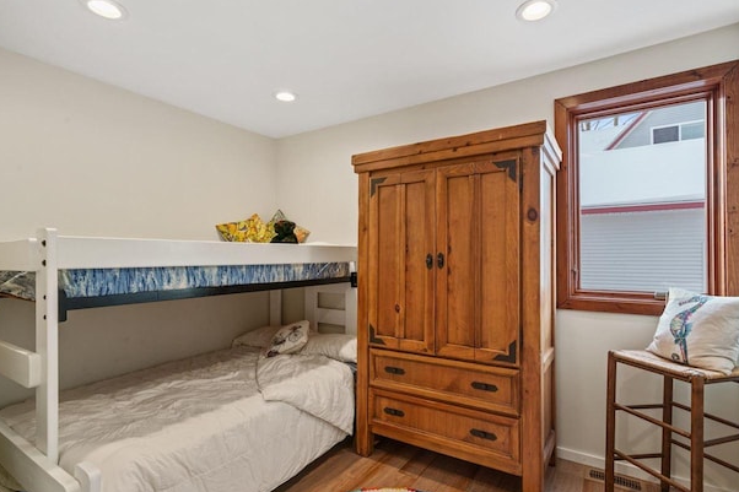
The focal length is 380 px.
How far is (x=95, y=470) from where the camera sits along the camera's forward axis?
1.25 meters

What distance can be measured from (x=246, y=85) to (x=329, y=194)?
3.53 feet

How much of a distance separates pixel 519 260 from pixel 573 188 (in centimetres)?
82

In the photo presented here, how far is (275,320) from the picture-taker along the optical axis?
3473 mm

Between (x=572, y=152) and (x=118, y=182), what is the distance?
2894 millimetres

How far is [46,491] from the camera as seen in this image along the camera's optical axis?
1.31 meters

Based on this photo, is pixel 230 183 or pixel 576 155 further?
pixel 230 183

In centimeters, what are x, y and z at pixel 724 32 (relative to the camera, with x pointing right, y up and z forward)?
(174, 104, 184)

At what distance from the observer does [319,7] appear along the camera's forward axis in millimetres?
1742

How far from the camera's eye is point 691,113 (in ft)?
6.69

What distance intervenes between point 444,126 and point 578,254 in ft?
4.02

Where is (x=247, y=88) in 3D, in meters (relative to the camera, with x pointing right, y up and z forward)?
(-0.81, 1.05, 2.58)

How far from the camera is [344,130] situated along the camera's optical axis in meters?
3.21

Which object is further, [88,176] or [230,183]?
[230,183]

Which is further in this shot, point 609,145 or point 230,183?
point 230,183

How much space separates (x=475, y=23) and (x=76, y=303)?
210cm

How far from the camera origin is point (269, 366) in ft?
8.02

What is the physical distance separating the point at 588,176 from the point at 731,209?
0.69 meters

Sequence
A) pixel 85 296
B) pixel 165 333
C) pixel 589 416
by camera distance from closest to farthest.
pixel 85 296 → pixel 589 416 → pixel 165 333

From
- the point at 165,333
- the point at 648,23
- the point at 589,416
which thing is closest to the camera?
the point at 648,23

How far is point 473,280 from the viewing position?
6.39 ft

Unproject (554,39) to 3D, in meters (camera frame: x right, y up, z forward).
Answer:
(0.95, 1.06, 1.96)

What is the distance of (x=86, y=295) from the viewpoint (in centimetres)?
151
